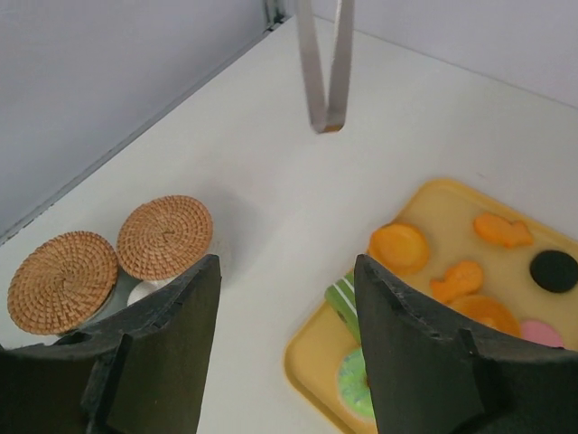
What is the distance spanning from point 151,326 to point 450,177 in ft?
1.576

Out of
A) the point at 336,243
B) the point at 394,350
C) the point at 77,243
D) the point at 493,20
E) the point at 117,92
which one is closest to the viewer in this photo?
the point at 394,350

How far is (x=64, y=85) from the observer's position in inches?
22.19

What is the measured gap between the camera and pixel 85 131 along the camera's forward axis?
0.623 m

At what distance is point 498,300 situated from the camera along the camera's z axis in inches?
15.73

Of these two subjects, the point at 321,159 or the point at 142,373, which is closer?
the point at 142,373

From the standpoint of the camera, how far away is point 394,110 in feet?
1.869

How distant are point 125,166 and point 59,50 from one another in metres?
0.177

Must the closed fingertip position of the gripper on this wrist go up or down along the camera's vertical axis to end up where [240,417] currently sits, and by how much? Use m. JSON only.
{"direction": "down", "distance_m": 0.176}

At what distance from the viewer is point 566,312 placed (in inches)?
15.14

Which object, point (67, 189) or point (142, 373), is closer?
point (142, 373)

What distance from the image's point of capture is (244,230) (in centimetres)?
49.0

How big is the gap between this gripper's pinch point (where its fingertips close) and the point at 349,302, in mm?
253

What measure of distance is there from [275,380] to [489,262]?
262 millimetres

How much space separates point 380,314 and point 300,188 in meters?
0.413

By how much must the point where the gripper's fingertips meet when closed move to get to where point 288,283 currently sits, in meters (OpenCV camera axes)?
(0.000, 0.058, 0.295)

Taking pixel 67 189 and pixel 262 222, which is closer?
pixel 262 222

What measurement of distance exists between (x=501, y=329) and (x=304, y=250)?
21.8cm

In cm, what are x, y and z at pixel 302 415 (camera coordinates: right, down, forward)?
(1.2, 18.9, 36.9)

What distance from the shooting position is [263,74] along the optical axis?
2.141 feet

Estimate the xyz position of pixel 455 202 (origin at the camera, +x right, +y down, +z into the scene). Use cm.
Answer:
(20.2, -1.7, 47.1)

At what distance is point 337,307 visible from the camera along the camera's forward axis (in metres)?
0.394

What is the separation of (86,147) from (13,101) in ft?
0.419

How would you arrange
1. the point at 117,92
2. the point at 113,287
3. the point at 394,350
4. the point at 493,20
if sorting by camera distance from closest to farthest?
the point at 394,350
the point at 113,287
the point at 493,20
the point at 117,92

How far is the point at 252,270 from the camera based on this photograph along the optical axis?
1.505ft

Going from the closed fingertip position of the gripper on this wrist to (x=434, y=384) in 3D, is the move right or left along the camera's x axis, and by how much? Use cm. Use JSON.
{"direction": "right", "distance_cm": 2.7}

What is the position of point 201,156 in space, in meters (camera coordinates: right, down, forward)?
(-0.127, -0.088, 0.569)
